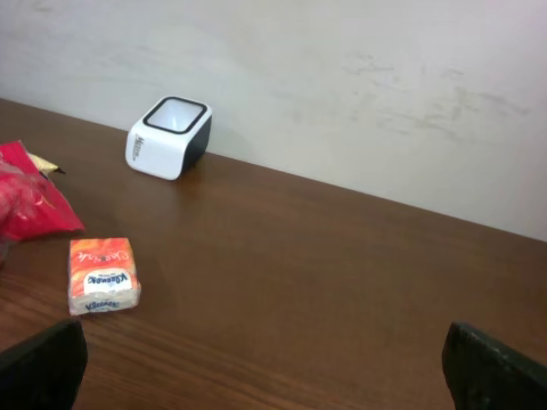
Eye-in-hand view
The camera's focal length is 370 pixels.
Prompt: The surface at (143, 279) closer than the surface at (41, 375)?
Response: No

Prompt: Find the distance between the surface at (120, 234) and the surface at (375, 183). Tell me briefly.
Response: Around 40.9 cm, point to point.

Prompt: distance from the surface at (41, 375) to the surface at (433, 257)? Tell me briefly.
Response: About 49.5 cm, straight-line.

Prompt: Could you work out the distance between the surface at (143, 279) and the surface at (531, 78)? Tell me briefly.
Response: Roughly 56.4 cm in a straight line.

